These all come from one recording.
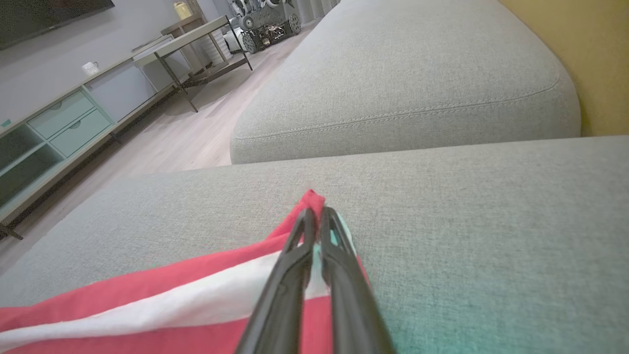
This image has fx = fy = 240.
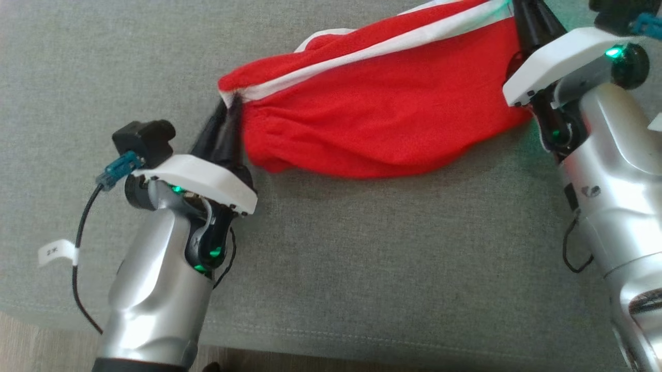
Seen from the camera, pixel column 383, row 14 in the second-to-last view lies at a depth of 59.4 centimeters.
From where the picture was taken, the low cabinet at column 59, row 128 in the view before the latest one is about 156.9 centimeters away.
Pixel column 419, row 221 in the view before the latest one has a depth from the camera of 14.7 centimeters.
